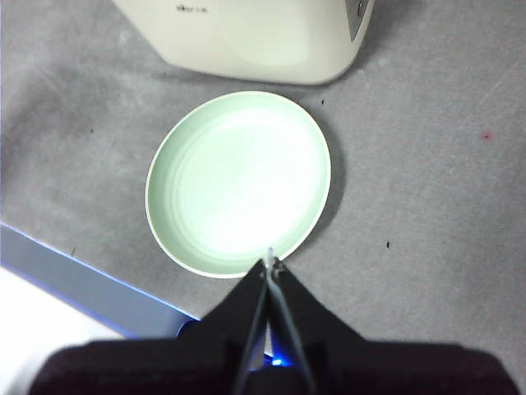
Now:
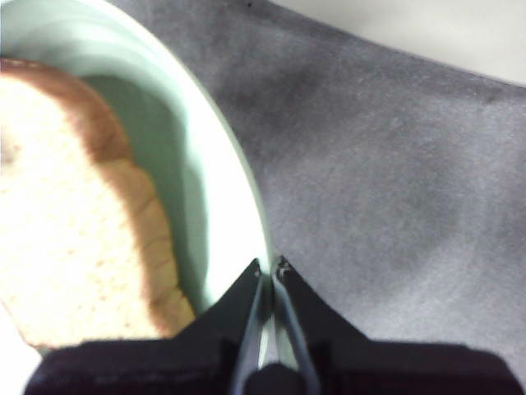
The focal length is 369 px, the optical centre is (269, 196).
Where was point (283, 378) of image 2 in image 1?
on the gripper
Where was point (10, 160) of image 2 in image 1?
[26, 120]
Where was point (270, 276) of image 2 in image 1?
on the gripper
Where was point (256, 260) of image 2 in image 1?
on the gripper
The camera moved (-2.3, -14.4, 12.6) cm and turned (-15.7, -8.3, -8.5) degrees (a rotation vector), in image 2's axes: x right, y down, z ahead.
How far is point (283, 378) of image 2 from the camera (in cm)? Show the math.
Match in image 1: it moves with the camera, so can't triangulate
Estimated depth ≈ 6.4 cm
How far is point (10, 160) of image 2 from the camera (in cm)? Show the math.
Match in image 1: (26, 120)
Lens distortion: small
Without the rotation = (26, 120) rotated by (15.7, 8.3, 8.5) degrees = (96, -17)
Parallax in y = -17 - 160 = -177 px
Pixels from centre = -17 - 196 = -213 px
Depth = (focal length * move down - pixels from centre * move ahead) / parallax = (369 * (-14.4) - (-213) * 12.6) / (-177) = (-5313.6 - (-2683.8)) / (-177) = -2629.8 / (-177) = 14.9 cm
